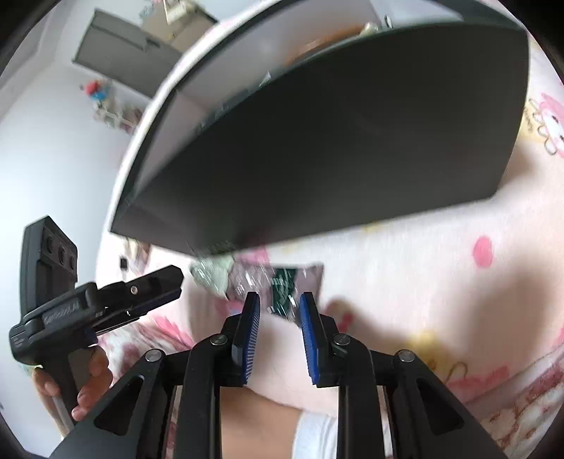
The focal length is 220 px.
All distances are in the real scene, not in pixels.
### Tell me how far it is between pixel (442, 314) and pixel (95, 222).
Estimated: 2367 mm.

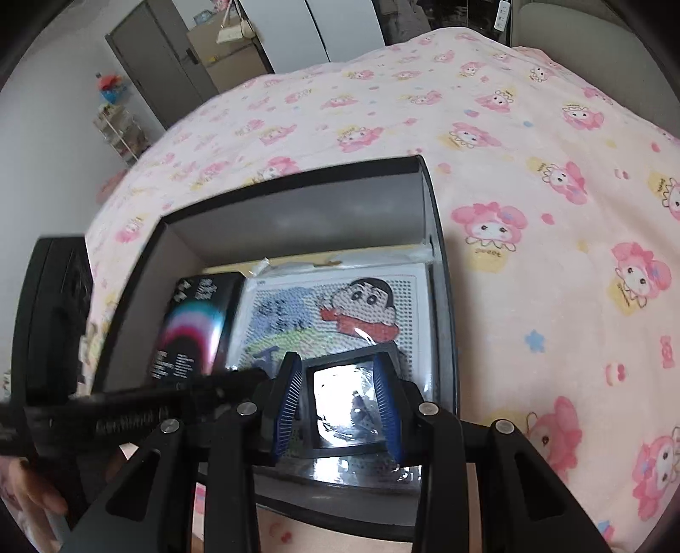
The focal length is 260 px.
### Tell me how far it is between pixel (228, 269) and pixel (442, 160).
Estimated: 296 mm.

